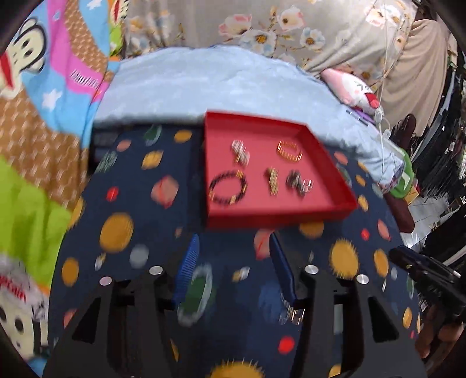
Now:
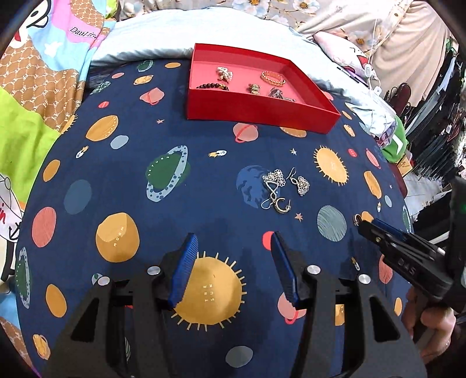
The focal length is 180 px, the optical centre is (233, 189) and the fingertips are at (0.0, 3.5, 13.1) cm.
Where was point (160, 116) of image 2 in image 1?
[177, 224]
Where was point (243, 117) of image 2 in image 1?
[263, 226]
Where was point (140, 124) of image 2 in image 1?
[157, 231]
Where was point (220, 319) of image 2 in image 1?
out of view
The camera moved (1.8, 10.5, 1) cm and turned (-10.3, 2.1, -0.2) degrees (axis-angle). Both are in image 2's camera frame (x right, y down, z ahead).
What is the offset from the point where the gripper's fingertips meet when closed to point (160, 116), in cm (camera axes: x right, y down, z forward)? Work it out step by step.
Match in image 1: (177, 224)
Lens distortion: too large to triangulate
Depth ~ 21.8 cm
Right of the camera ~ -10.0 cm
Down from the camera ~ -9.9 cm
Offset = (right, down, depth) - fingertips = (-10.0, -9.9, 21.8) - (0.0, 3.5, 13.1) = (-10.0, -13.4, 8.7) cm
Would closing now pinch that exact spot? no
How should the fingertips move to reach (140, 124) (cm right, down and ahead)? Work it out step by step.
Match in image 1: (157, 231)
Lens distortion: too large to triangulate
Depth ~ 20.5 cm
Right of the camera ~ -12.4 cm
Down from the camera ~ -8.7 cm
Offset = (right, down, depth) - fingertips = (-12.4, -8.7, 20.5) - (0.0, 3.5, 13.1) = (-12.4, -12.2, 7.4) cm
Would closing now pinch that exact spot? no
